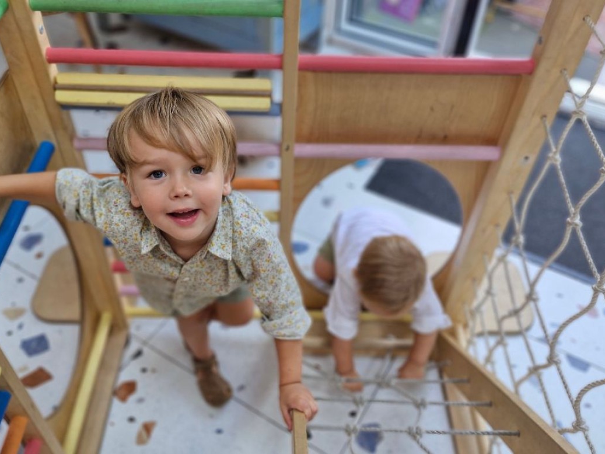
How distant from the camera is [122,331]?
1319 millimetres

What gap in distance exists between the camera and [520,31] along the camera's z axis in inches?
91.5

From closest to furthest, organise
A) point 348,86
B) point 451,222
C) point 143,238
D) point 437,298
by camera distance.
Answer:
point 143,238 < point 348,86 < point 437,298 < point 451,222

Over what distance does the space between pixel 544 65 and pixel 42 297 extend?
1242 mm

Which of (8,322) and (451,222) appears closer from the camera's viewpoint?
(8,322)

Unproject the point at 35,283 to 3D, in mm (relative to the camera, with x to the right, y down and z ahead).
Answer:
(-714, 152, 1420)

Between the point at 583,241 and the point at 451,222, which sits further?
the point at 451,222

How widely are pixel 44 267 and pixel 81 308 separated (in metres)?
0.33

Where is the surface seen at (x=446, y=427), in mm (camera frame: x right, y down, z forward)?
(315, 440, 1227)

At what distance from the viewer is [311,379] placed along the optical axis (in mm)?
1288

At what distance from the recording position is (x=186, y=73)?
2.12 metres

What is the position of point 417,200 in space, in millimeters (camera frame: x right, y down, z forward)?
(358, -83, 1744)

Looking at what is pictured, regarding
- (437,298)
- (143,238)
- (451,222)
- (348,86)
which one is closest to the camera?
(143,238)

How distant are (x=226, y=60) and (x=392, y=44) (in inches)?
64.4

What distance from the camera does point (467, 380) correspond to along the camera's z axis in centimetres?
109

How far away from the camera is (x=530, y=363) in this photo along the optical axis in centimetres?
135

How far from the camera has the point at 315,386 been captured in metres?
1.27

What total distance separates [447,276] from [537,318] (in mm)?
354

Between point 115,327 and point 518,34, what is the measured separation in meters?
1.95

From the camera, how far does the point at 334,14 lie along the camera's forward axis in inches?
90.7

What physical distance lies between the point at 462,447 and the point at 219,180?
0.83 metres

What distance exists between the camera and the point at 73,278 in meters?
1.43

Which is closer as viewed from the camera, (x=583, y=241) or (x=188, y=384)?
(x=583, y=241)
